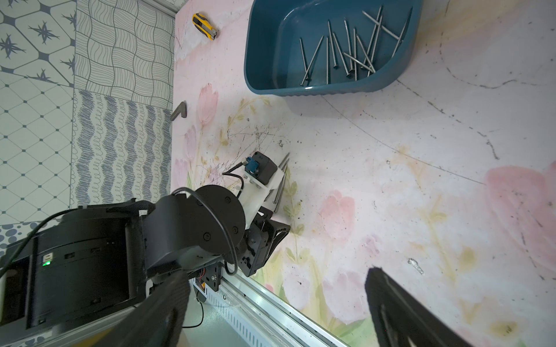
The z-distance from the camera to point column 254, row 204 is 254 millimetres.
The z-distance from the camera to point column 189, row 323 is 597 millimetres.
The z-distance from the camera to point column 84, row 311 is 145 millimetres.
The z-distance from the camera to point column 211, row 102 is 530 millimetres.
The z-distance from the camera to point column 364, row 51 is 257 millimetres.
